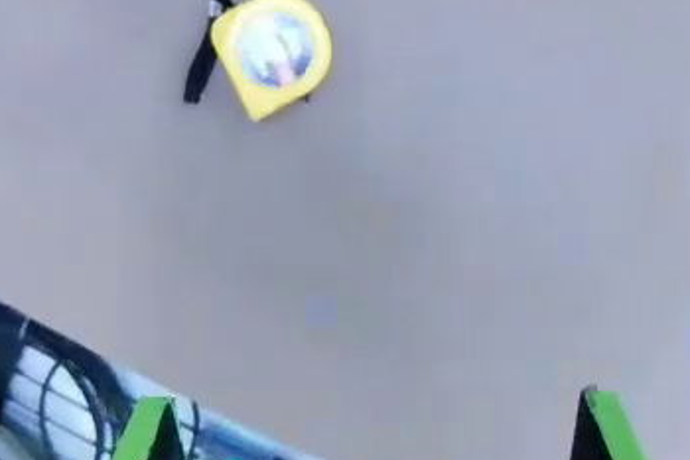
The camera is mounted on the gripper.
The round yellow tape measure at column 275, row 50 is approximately 57 mm in width.
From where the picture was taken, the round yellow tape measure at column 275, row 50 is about 367 mm away.
